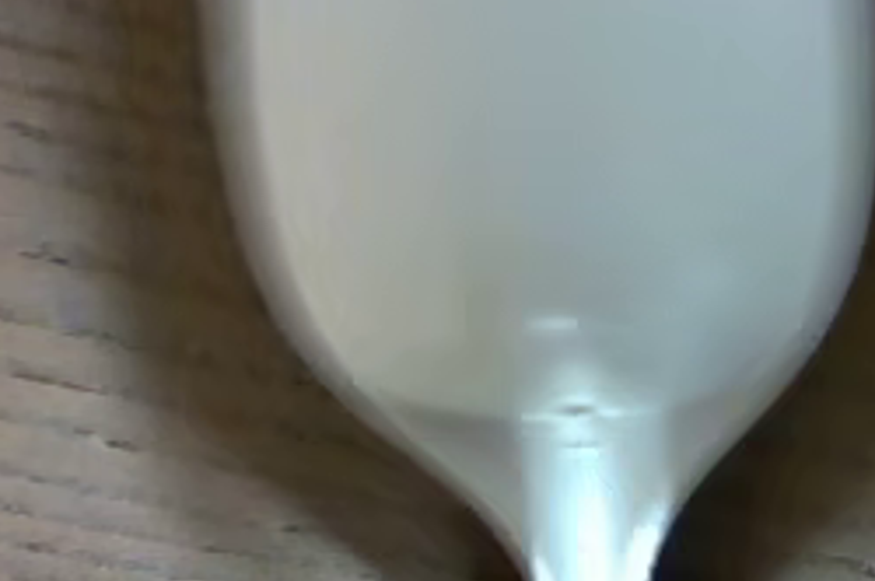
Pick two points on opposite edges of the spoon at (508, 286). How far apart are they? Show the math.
Actual size ≈ 3.8 cm
Opposite edges: (264, 286), (845, 286)
Size in the image = 845 - 264 = 581 px
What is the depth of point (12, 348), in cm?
7.9
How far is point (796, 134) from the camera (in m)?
0.069
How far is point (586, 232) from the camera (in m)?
0.071
